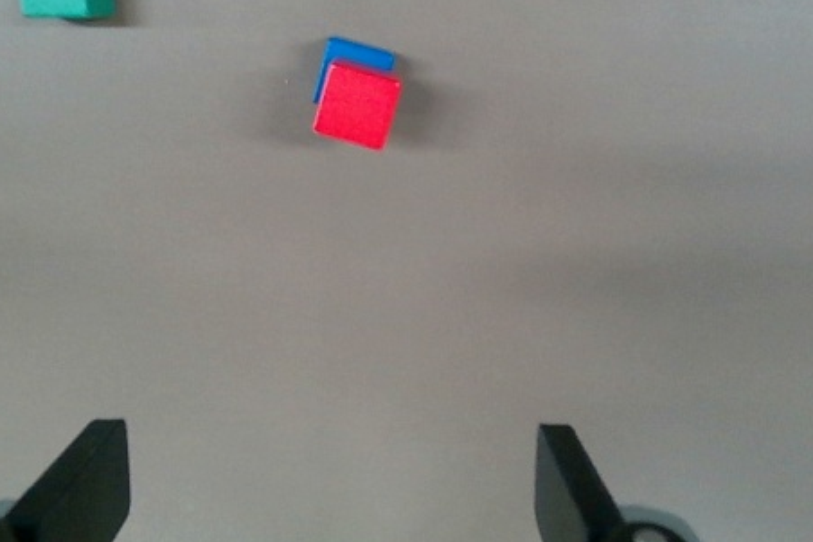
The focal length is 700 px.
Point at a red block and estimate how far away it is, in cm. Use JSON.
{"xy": [358, 96], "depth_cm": 46.7}
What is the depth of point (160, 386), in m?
0.63
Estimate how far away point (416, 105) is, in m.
0.56
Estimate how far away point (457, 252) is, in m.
0.59
